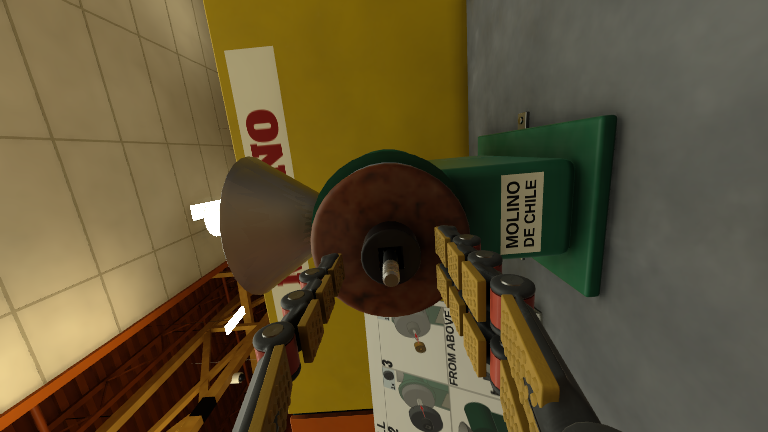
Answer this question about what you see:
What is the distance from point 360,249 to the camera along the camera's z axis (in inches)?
8.23

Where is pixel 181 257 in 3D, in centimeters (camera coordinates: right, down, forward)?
(-257.8, 52.8, 348.1)

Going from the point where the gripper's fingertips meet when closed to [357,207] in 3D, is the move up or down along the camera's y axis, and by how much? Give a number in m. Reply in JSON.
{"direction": "up", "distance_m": 0.042}

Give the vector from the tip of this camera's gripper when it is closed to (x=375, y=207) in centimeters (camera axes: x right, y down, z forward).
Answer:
(-1.0, -4.2, 3.6)

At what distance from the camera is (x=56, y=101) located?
7.490 feet

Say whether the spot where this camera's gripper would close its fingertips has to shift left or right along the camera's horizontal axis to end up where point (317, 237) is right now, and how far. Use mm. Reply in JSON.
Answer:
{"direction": "left", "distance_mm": 54}

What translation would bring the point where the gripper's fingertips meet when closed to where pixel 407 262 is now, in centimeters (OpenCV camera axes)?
(1.2, -0.3, 2.3)

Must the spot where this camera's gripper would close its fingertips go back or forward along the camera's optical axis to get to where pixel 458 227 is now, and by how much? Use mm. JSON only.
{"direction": "forward", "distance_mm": 40}

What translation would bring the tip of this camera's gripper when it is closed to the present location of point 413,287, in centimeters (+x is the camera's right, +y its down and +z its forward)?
(2.0, 2.1, 5.1)

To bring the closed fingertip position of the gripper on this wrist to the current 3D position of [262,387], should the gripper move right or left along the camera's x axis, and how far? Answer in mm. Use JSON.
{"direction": "left", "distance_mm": 39}

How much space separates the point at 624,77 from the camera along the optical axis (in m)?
0.221

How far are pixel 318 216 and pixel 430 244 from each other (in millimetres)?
87

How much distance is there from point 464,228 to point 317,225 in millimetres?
110

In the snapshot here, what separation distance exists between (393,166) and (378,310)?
0.115 metres

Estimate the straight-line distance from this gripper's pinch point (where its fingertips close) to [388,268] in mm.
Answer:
7

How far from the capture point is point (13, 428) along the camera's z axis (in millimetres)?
3020

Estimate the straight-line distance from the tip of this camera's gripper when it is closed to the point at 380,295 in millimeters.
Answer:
60

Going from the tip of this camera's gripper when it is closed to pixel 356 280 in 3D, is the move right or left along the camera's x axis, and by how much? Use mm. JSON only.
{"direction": "left", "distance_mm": 25}

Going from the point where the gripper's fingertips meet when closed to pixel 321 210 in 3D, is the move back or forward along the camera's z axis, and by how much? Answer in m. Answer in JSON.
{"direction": "forward", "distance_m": 0.038}

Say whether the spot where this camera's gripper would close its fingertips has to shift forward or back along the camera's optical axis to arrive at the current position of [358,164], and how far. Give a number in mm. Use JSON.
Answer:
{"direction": "forward", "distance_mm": 75}
